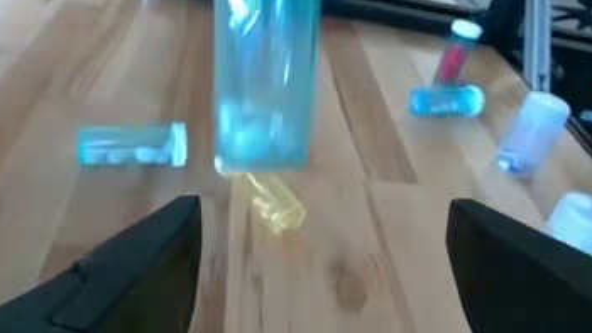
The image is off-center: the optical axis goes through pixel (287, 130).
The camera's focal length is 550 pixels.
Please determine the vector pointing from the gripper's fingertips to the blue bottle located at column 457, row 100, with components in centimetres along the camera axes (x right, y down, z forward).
[14.0, -4.4, 37.0]
